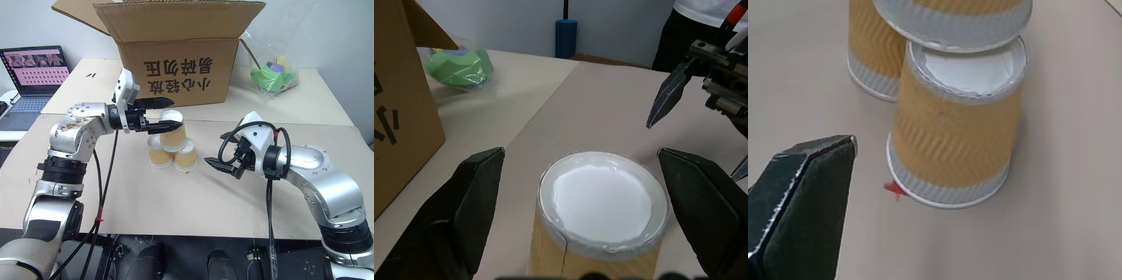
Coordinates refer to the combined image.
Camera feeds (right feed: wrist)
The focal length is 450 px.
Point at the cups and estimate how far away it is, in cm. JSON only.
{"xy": [951, 129], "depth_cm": 19.2}
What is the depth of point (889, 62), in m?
0.246
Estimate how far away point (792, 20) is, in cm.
29.9
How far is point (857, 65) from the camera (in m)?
0.265
